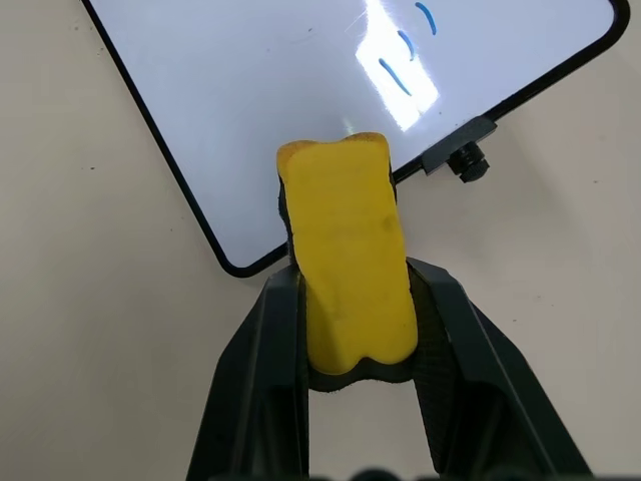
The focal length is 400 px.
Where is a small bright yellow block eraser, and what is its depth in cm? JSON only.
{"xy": [339, 194], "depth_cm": 9.3}
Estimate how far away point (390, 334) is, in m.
0.08
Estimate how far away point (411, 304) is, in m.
0.08
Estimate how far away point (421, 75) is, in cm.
15.7
